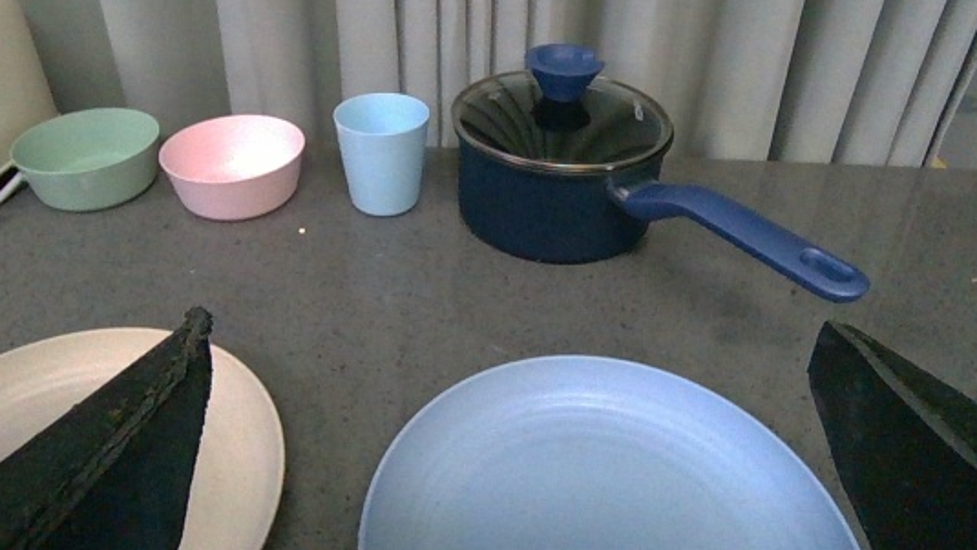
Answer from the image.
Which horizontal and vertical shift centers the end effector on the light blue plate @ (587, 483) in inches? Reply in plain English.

You'd go 2.6 in right and 10.1 in down.

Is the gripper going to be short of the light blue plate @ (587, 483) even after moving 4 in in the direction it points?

yes

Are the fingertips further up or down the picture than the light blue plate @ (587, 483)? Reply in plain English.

The fingertips are further up in the picture.

